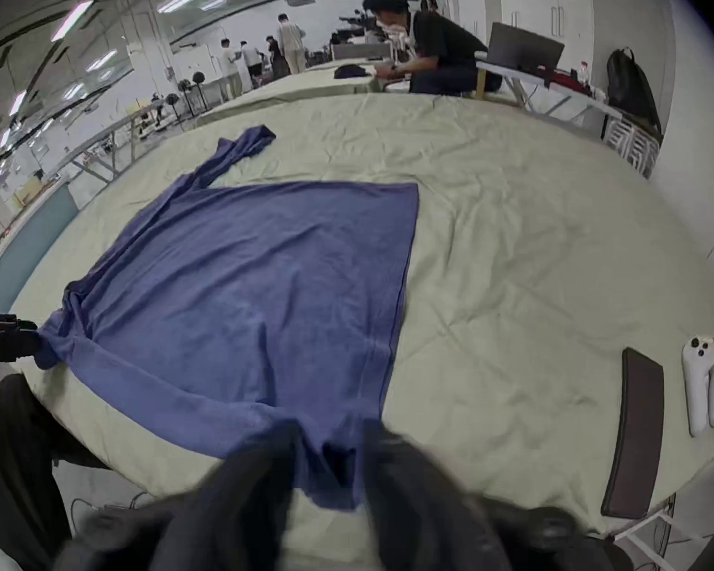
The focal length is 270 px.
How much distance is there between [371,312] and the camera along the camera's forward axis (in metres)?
0.23

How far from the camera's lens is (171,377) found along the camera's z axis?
0.20m

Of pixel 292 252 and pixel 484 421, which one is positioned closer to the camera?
pixel 484 421

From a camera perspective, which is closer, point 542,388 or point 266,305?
point 542,388

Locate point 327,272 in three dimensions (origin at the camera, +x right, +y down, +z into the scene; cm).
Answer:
(-2.9, -1.3, 26.2)

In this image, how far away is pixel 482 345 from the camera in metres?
0.20

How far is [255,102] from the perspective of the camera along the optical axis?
124.9 cm

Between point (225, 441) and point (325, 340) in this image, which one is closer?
point (225, 441)

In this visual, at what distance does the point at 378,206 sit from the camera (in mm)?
328

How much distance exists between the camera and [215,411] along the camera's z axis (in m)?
0.17

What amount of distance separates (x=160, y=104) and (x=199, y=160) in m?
7.46

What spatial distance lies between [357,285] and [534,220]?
0.847 feet

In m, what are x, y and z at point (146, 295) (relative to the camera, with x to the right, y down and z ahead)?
(-0.263, 0.007, 0.263)

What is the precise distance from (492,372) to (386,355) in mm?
86

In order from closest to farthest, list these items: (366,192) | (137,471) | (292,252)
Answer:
(137,471) → (292,252) → (366,192)

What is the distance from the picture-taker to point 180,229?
353 mm

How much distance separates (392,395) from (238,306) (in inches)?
6.55

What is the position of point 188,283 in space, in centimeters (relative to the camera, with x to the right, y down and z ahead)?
(-19.8, -0.6, 27.1)

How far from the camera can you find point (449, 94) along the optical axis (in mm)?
1182

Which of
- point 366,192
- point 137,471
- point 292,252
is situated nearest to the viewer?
point 137,471

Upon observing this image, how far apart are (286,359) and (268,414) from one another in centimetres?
5.0

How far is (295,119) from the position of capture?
26.27 inches

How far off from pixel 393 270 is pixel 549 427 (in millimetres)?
197
